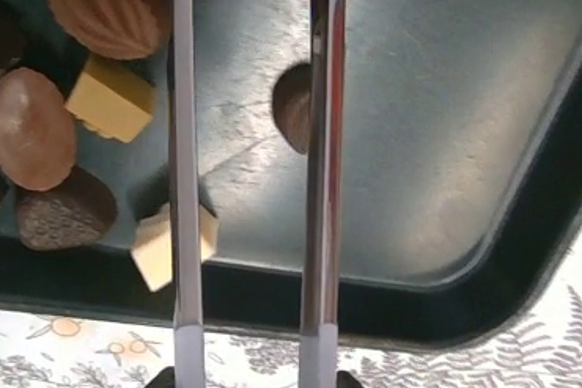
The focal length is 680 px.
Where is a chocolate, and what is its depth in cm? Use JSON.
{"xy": [30, 128], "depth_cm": 19.9}
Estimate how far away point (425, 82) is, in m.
0.225
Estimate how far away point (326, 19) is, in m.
0.131
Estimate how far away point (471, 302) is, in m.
0.272
